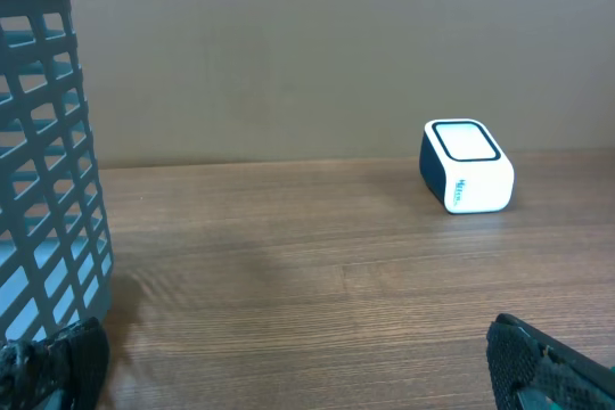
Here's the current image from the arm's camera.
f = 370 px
Q: need width of the small white box @ 466,170
(in millimeters) Leave out the unit.
A: 115
Q: Camera-to-small white box @ 466,170 range (millimeters)? Leave out the unit.
A: 450
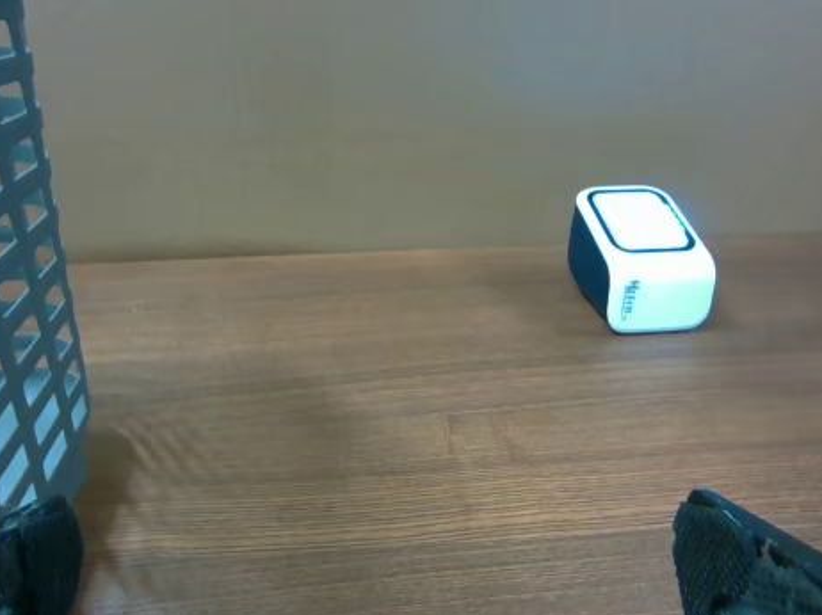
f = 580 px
Q: Camera-to-small white box @ 641,265 range (millimeters)? Leave out the unit.
A: 450
